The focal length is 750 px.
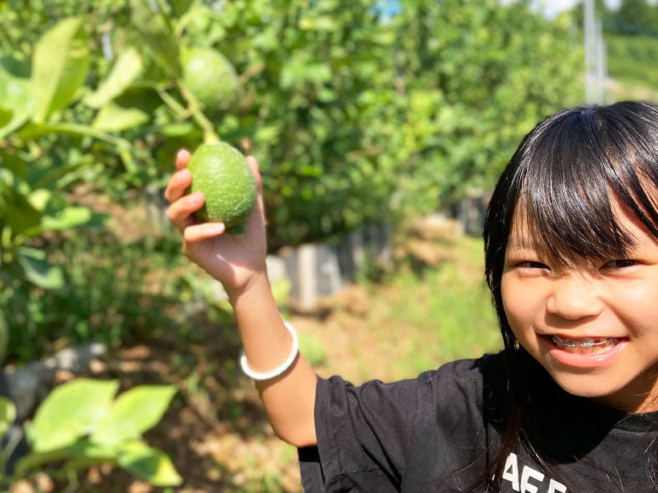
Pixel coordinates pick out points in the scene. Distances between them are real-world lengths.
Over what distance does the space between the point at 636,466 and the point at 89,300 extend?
249 centimetres

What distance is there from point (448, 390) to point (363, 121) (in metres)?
2.91

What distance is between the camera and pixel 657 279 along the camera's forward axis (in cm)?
78

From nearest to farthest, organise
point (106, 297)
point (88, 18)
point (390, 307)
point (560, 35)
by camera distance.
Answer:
1. point (88, 18)
2. point (106, 297)
3. point (390, 307)
4. point (560, 35)

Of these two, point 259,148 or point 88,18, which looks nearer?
point 88,18

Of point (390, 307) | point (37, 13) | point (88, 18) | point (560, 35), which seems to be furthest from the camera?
point (560, 35)

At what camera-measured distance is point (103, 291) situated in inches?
122

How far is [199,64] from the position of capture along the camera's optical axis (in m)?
1.03

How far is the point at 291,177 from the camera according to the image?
322 centimetres

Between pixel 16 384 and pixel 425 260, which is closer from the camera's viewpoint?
pixel 16 384

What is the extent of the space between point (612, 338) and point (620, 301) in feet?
0.15

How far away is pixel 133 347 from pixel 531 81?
564cm

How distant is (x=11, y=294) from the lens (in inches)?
55.7

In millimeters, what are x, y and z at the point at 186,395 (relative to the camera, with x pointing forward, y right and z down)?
(2830, -538, 566)

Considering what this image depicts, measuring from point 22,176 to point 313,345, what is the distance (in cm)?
123

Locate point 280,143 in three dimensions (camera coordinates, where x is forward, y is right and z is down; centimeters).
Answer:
(325, -21, -45)

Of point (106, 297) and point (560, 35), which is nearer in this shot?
point (106, 297)

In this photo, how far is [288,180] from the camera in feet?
10.6

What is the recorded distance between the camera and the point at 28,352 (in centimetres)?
256

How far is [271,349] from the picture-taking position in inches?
39.4

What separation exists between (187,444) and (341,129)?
1.43 metres

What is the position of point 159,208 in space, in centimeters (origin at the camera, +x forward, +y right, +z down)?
(421, -95, -21)

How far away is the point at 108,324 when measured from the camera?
9.88 feet
